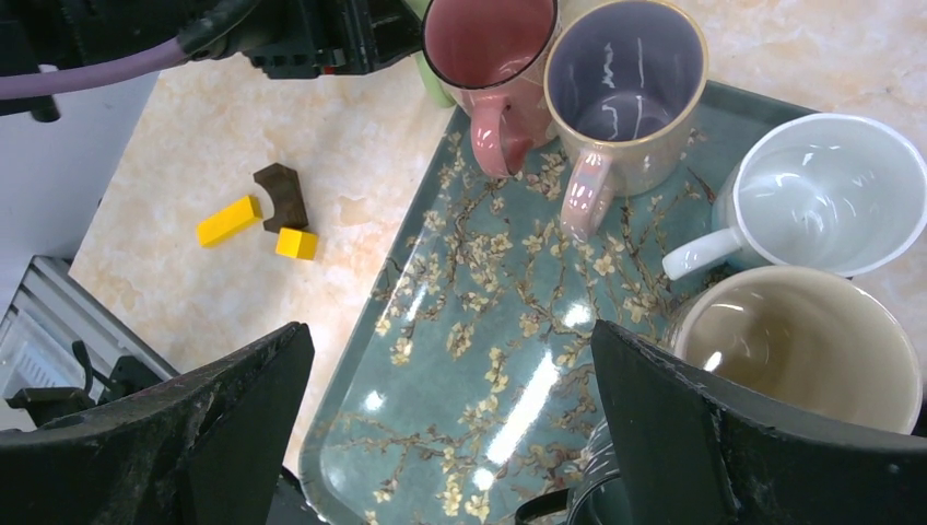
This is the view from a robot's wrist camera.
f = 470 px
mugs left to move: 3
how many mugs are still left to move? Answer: there are 3 mugs left to move.
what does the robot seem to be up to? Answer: arranging mugs on a tray
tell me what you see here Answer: a black gripper is reaching over a table where several mugs sit on and around a dark green tray with a blossom pattern, with a few small blocks off to the left.
In this wrist-cam shot, is the flowered tray at (481, 361) right of the fingers? Answer: yes
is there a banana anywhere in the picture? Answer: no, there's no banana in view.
